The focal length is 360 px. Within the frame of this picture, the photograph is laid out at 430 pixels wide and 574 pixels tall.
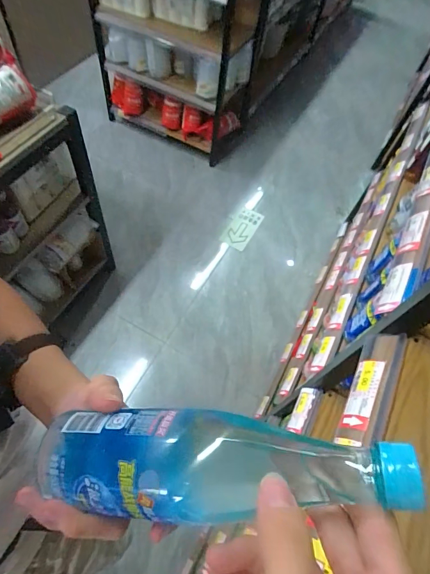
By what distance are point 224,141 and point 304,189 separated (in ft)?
1.819

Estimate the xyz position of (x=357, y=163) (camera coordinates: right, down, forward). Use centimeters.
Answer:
(97.3, -85.0, 249.1)

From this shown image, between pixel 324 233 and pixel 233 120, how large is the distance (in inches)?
32.23

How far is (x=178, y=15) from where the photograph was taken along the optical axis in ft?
4.783

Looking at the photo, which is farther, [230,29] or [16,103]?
[230,29]

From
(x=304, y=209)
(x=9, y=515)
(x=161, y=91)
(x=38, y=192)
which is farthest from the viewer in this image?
(x=304, y=209)

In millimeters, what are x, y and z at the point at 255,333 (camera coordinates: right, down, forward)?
(185, 210, 1672)

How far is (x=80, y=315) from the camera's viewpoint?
1.587 meters

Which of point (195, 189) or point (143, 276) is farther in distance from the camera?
point (195, 189)

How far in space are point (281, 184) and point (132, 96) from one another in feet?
3.181

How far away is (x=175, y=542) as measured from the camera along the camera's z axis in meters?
1.216

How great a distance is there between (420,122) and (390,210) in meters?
0.470

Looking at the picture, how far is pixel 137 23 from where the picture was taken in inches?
59.62

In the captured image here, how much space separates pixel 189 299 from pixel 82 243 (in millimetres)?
594

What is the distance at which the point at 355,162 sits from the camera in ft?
8.204

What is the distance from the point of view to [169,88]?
1755mm

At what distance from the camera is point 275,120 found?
2321 millimetres

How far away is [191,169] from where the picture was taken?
2113 millimetres

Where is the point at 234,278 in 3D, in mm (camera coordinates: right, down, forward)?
(96, -44, 1816)

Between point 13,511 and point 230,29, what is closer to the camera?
point 13,511

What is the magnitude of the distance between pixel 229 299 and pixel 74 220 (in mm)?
807

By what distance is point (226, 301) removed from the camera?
1749mm

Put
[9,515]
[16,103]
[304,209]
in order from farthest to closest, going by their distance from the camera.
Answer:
[304,209]
[16,103]
[9,515]
